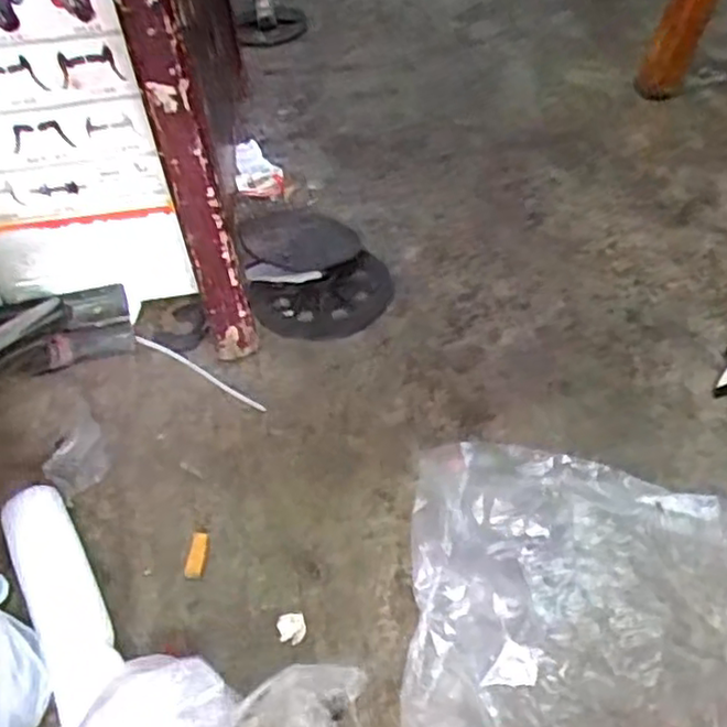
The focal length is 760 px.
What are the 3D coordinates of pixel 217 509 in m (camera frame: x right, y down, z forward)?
(-0.097, 0.097, 0.508)

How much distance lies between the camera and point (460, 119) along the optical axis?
32.32 inches

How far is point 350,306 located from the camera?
2.074 feet

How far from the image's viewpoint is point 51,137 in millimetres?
497

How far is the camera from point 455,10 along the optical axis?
0.980m

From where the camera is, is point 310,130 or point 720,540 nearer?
point 720,540

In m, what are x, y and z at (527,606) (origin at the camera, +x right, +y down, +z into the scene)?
(0.095, 0.141, 0.441)

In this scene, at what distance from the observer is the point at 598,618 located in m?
0.435

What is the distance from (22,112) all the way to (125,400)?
0.212 meters

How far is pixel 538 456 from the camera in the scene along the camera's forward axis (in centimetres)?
46.6

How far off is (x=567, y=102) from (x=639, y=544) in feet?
1.792

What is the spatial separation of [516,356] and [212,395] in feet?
0.773

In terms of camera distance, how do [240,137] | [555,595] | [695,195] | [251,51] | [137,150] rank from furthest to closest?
[251,51] → [240,137] → [695,195] → [137,150] → [555,595]

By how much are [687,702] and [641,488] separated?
4.57 inches

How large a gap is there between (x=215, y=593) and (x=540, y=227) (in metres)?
0.440

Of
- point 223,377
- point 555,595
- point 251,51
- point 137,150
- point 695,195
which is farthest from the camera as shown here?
point 251,51

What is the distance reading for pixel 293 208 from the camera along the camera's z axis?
723 mm

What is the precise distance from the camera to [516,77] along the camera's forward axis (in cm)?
85.4

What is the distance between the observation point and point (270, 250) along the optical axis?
639 mm

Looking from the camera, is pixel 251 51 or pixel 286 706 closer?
pixel 286 706

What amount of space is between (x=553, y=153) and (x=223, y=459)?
463mm

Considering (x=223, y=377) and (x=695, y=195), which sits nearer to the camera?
(x=223, y=377)

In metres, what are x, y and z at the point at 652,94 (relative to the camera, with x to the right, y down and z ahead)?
(0.317, -0.295, 0.833)
